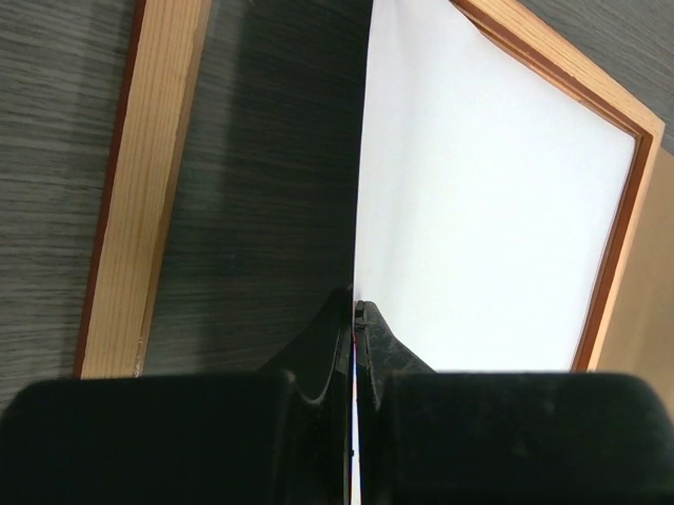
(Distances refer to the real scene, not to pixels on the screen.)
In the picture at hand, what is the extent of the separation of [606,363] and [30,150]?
41.3 cm

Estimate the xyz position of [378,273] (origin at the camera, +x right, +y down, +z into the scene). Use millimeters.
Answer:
(19, 9, 208)

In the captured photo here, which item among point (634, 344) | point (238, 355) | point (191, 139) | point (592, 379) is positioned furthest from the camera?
point (634, 344)

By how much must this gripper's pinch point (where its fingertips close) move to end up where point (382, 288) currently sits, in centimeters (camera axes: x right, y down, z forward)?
(1.5, -0.2, 6.2)

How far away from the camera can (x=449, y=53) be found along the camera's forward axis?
0.662ft

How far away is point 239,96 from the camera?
0.162 metres

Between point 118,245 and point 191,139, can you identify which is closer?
point 118,245

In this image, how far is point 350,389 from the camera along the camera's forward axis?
99 mm

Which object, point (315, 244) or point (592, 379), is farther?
point (315, 244)

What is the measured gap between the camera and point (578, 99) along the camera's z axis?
256mm

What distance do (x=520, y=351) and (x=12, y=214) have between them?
272 mm

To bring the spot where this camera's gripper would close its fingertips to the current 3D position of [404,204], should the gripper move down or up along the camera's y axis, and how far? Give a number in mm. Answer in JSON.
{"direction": "up", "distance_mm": 41}

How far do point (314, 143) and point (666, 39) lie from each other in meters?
0.308

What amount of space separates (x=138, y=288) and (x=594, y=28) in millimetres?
292

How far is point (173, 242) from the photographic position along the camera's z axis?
0.161m

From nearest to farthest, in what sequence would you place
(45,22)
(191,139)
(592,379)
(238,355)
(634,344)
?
(592,379) < (45,22) < (191,139) < (238,355) < (634,344)

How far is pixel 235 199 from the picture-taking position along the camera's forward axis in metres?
0.170

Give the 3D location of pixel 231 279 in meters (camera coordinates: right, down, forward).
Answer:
(-0.040, 0.010, 0.176)

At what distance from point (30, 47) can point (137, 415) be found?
13.7 cm

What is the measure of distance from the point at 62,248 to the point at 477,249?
0.621 ft

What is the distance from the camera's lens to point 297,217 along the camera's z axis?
185 mm

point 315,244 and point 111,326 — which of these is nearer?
point 111,326

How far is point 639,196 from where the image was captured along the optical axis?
0.308 m

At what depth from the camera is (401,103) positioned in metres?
0.195

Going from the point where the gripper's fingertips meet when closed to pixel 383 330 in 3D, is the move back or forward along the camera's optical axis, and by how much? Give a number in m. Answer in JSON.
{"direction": "back", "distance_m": 0.037}

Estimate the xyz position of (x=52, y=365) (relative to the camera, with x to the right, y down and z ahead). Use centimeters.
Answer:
(-9.0, 3.6, 14.9)

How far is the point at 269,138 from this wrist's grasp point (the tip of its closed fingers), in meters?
0.073
